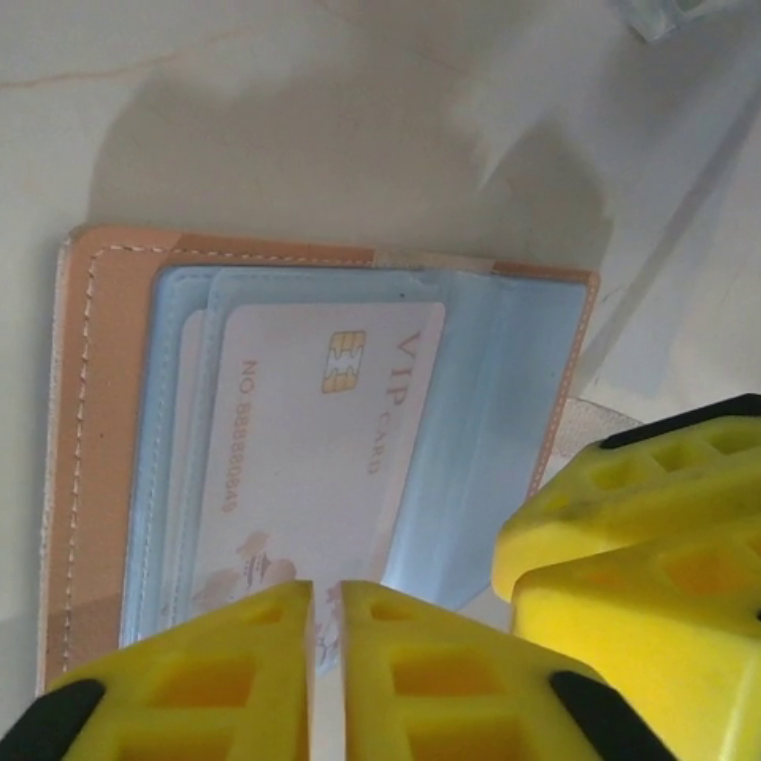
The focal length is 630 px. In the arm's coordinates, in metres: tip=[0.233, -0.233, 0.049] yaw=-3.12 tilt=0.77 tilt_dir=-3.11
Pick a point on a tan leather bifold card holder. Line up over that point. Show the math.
Tan leather bifold card holder: at (113, 265)
Spot straight below the gripper: (231, 538)
Offset right in the image ≈ -0.010 m
Offset up in the image ≈ 0.050 m
Image right, in the arm's axes = (cos(yaw), sin(yaw)) = (cos(-3.12), sin(-3.12)) = (-1.000, -0.022)
Image up, in the arm's axes = (-sin(yaw), cos(yaw)) = (0.022, -1.000)
Move = offset right * image right + offset up * image up = -0.010 * (-1.000, -0.022) + 0.050 * (0.022, -1.000) = (0.011, -0.050) m
Target = tip + move = (0.233, -0.233) + (0.011, -0.050) = (0.244, -0.283) m
Length of the move = sqrt(0.011^2 + (-0.050)^2) = 0.051 m
Lined up before the move (within 0.02 m)? 0.051 >= 0.02, so no
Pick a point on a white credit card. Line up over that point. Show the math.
White credit card: at (321, 381)
Spot straight below the gripper: (231, 538)
Offset right in the image ≈ 0.022 m
Offset up in the image ≈ 0.024 m
Image right, in the arm's axes = (cos(yaw), sin(yaw)) = (cos(-3.12), sin(-3.12)) = (-1.000, -0.022)
Image up, in the arm's axes = (-sin(yaw), cos(yaw)) = (0.022, -1.000)
Move = offset right * image right + offset up * image up = 0.022 * (-1.000, -0.022) + 0.024 * (0.022, -1.000) = (-0.021, -0.024) m
Target = tip + move = (0.233, -0.233) + (-0.021, -0.024) = (0.212, -0.257) m
Length of the move = sqrt((-0.021)^2 + (-0.024)^2) = 0.032 m
Lined up before the move (within 0.02 m)? 0.032 >= 0.02, so no
